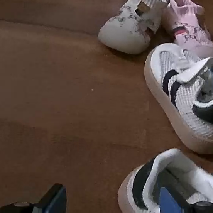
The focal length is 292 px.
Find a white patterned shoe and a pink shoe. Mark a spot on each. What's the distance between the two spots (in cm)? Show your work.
White patterned shoe: pixel (131, 19), depth ≈ 37.7 cm
Pink shoe: pixel (187, 26), depth ≈ 40.0 cm
Offset across the image ≈ 8.4 cm
Depth offset = 40.0 - 37.7 = 2.3 cm
Total distance = √(offset across the image² + depth offset²) = √(8.4² + 2.3²) = 8.7 cm
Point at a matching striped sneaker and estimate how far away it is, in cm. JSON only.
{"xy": [148, 205], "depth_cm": 20.0}
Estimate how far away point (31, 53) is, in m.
0.35
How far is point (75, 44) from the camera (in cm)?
38.2
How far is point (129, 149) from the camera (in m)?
0.29
